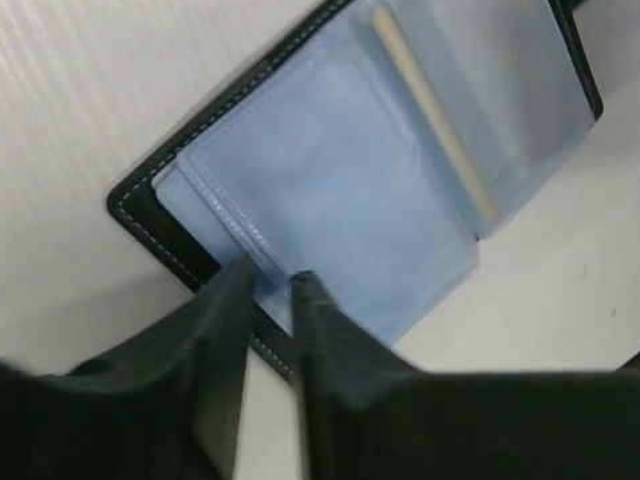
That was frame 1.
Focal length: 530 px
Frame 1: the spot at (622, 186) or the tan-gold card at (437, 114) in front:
tan-gold card at (437, 114)
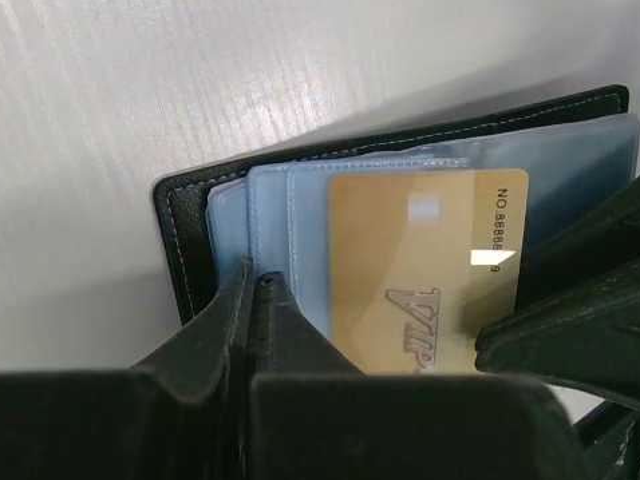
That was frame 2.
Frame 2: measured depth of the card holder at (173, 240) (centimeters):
13.7
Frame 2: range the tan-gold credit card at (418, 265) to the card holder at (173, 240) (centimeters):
6.7
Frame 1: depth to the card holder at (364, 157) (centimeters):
15.3
